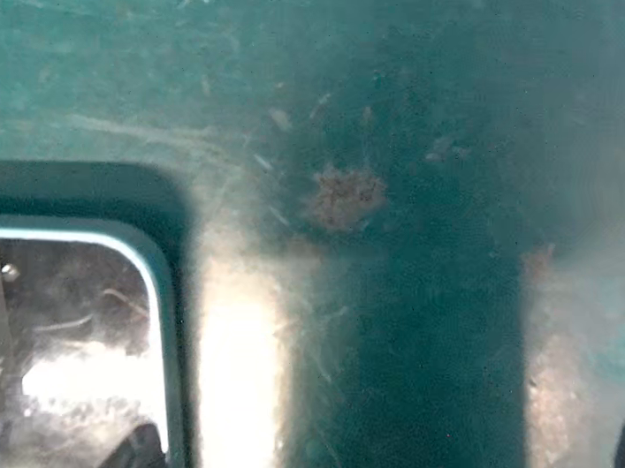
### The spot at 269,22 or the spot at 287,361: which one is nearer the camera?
The spot at 269,22

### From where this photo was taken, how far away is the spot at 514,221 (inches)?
About 4.5in

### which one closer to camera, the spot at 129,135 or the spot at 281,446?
The spot at 129,135

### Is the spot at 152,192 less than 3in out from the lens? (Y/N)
N

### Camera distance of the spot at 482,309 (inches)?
About 4.8in

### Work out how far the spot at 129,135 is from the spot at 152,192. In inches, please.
About 0.5in

